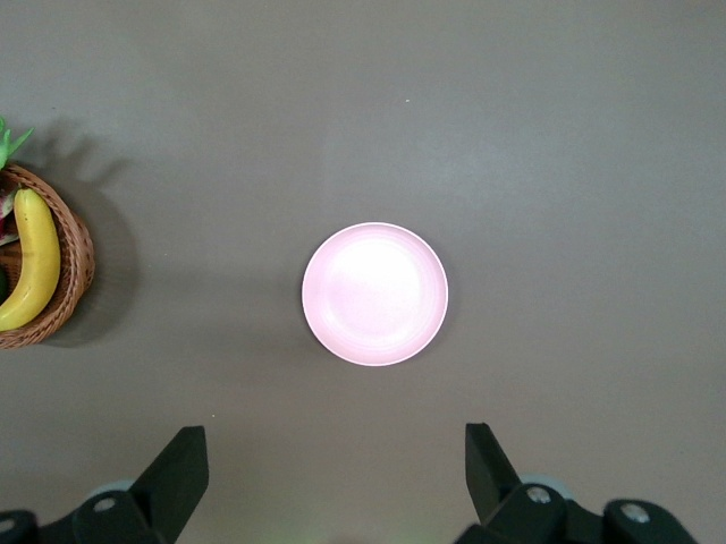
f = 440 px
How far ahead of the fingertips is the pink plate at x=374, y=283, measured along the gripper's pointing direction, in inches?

17.5 inches

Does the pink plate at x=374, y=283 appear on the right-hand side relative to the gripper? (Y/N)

Y

